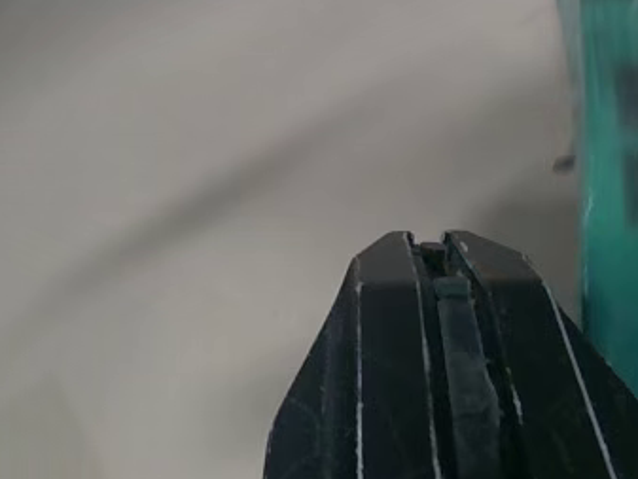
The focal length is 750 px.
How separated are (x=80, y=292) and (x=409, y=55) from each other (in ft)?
0.256

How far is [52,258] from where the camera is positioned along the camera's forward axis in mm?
149

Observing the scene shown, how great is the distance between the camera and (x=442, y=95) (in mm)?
138

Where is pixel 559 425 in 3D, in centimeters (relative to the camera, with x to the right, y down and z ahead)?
(2.1, 1.6, 6.4)

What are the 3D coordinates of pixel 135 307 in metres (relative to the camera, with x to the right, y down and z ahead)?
(-0.034, 0.013, 0.141)

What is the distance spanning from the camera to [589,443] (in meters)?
0.063

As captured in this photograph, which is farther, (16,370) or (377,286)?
(16,370)

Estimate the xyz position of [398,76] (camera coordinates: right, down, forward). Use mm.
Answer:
(15, -32, 143)

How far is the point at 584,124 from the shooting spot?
95mm

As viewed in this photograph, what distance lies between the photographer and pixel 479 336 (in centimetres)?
7.4

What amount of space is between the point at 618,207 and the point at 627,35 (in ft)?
0.085

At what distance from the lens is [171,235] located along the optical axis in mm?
144

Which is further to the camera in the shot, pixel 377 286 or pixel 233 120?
pixel 233 120

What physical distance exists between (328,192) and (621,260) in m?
0.065

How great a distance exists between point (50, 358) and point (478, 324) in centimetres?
9.4

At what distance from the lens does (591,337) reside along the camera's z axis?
0.275 feet

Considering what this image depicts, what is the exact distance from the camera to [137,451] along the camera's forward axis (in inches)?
5.23

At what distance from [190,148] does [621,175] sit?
0.088 metres

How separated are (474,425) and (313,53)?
0.337ft

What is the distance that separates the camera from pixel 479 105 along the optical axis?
5.32 inches
